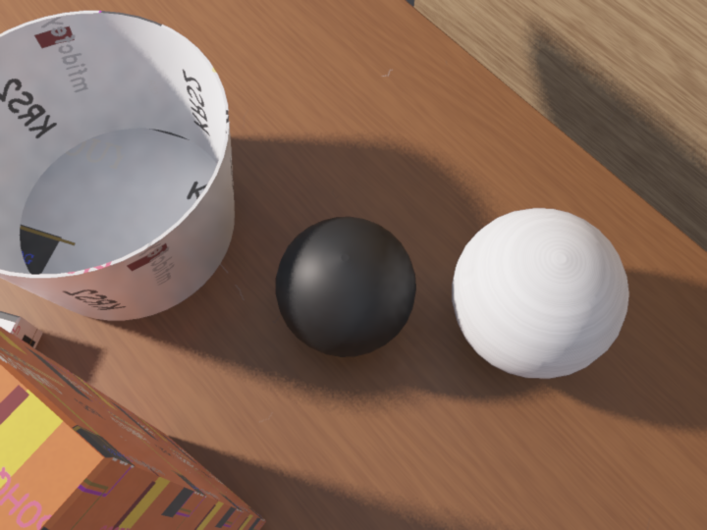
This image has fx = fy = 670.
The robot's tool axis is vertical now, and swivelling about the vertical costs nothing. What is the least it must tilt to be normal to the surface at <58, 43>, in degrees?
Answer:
83 degrees.
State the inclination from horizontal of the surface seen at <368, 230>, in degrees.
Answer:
38 degrees.
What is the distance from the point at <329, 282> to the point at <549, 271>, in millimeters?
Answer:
78 mm.
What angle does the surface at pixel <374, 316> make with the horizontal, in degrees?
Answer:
50 degrees.
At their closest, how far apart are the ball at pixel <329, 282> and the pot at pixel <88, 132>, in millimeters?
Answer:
29 mm.
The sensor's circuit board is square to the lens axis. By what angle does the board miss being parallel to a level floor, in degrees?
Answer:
24 degrees.
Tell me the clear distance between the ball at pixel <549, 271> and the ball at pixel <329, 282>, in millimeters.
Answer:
15 mm.
